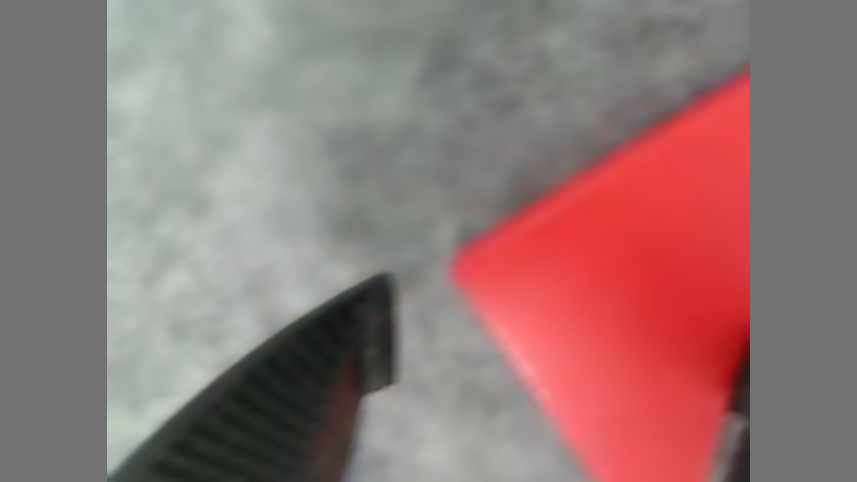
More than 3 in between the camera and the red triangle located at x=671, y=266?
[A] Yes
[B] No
[A] Yes
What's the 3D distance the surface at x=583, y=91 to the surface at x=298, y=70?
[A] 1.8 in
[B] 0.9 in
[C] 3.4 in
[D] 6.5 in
[A] 1.8 in
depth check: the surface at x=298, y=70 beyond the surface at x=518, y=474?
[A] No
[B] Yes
[A] No
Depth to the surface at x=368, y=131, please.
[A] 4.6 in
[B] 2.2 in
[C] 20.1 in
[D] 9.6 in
[A] 4.6 in
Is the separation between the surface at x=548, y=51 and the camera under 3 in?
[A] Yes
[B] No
[B] No
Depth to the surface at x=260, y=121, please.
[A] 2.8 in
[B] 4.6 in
[B] 4.6 in
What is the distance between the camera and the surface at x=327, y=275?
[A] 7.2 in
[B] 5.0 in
[B] 5.0 in
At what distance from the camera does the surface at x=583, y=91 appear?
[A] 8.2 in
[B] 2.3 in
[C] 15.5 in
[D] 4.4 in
[D] 4.4 in
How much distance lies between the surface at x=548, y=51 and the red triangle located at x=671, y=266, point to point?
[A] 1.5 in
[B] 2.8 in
[A] 1.5 in
